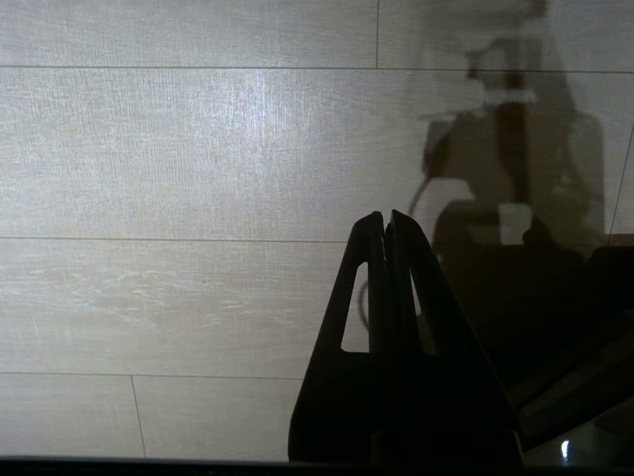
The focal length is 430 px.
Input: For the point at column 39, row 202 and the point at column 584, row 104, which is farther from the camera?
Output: point at column 39, row 202
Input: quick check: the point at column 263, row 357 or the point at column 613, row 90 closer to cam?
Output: point at column 613, row 90
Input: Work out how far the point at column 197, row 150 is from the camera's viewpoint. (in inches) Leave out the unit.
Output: 19.7
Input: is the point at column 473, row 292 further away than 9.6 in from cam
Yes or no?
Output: Yes
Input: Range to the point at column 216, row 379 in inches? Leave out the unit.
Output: 23.6
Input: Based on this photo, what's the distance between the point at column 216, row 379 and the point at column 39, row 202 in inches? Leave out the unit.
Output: 12.3
